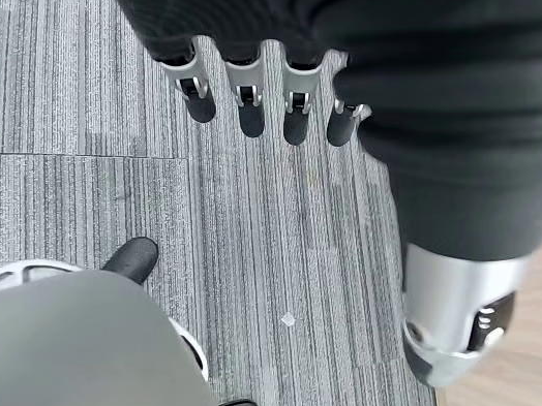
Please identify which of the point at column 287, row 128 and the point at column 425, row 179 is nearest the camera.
point at column 425, row 179
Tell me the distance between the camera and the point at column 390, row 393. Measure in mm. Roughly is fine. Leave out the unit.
664
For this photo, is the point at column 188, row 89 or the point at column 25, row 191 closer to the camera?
point at column 188, row 89
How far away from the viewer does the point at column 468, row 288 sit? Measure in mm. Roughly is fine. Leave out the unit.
66
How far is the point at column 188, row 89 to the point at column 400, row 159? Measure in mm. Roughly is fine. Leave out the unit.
120
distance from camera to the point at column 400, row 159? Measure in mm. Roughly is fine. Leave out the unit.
66
